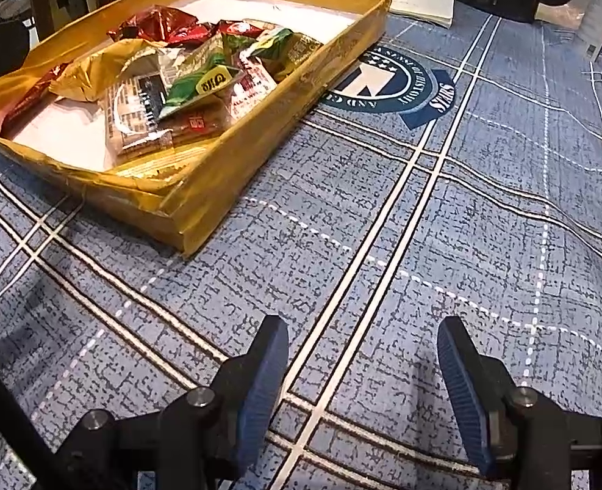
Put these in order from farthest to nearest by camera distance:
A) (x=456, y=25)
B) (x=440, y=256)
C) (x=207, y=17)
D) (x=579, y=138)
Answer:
(x=456, y=25)
(x=207, y=17)
(x=579, y=138)
(x=440, y=256)

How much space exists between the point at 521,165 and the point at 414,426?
0.564 feet

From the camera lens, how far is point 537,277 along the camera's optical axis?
15.4 centimetres

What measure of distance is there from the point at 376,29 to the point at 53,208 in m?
0.274

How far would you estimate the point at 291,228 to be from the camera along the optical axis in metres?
0.167

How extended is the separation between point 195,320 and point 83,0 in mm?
1399

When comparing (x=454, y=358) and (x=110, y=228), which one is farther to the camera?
(x=110, y=228)

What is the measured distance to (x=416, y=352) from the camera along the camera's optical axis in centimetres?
13.4

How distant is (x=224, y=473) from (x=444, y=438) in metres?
0.084

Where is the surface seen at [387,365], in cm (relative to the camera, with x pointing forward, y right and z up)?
(13.1, 3.1, -4.5)

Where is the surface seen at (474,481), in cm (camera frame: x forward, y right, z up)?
(10.1, 5.6, -8.4)

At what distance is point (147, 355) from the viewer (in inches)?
5.07

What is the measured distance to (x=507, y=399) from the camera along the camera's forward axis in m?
0.071

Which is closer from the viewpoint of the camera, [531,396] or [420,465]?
[531,396]

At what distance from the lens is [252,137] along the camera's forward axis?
0.159m

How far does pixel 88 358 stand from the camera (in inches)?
4.96

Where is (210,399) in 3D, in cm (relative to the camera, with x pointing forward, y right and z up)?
(7.9, -2.2, -3.5)

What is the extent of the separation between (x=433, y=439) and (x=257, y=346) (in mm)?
71

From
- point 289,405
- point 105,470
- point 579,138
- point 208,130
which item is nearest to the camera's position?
point 105,470

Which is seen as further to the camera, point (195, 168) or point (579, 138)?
point (579, 138)

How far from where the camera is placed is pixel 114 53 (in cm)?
21.0

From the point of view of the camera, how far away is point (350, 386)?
0.127m

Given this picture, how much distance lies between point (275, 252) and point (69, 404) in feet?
0.355
